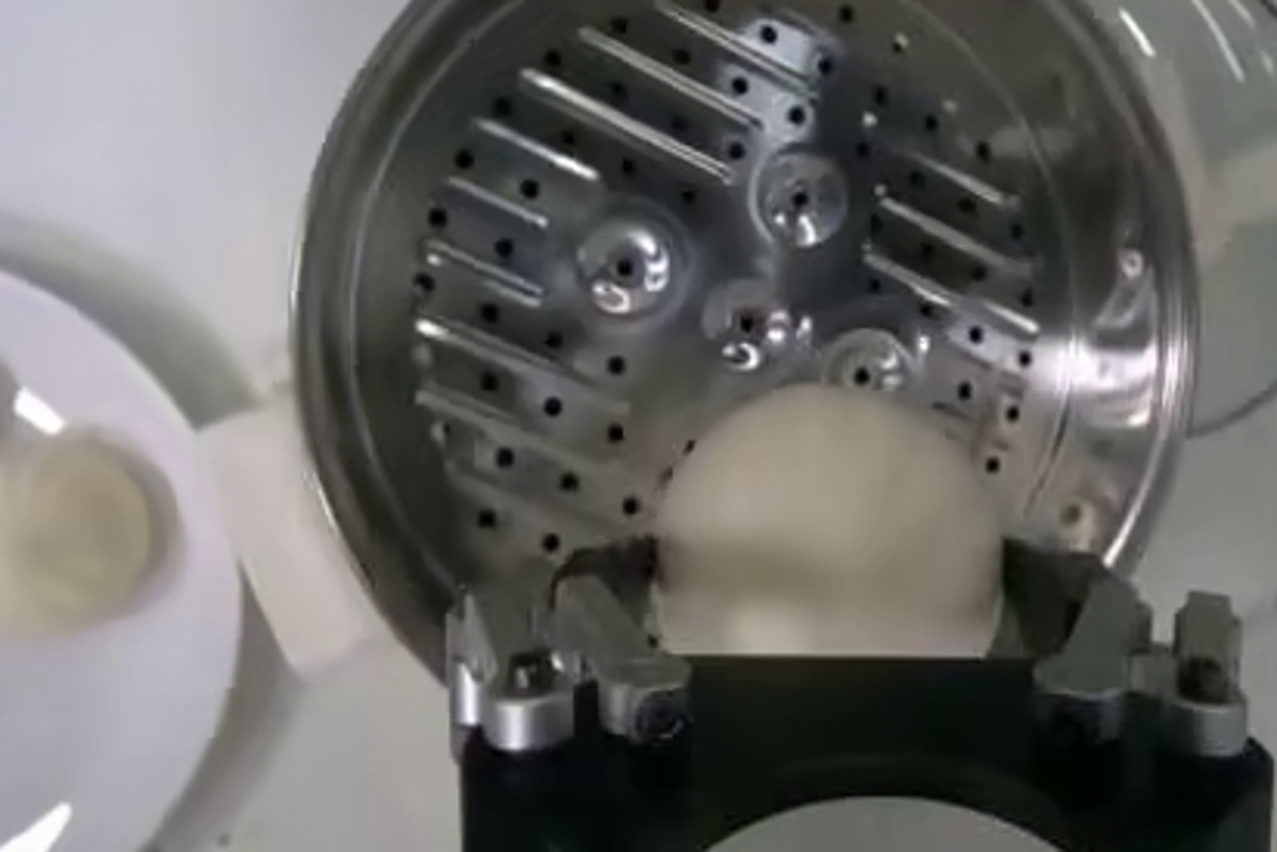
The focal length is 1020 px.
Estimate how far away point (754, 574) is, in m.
0.219
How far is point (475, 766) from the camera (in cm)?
13.9
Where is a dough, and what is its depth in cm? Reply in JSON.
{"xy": [51, 512], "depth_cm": 43.2}
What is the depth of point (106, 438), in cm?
44.2
